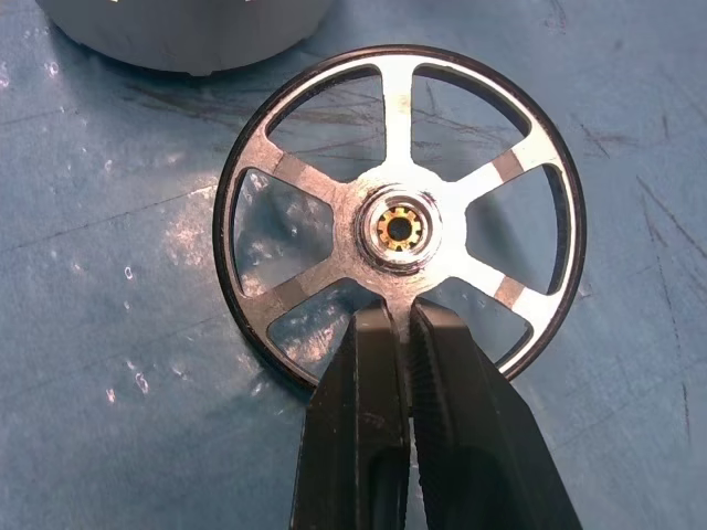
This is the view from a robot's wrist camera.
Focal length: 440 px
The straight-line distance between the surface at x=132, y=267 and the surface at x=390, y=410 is 0.089 m.
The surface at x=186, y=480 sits 0.109 m from the camera.
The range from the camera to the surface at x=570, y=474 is 0.126 m.
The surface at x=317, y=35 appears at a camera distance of 0.148 m.
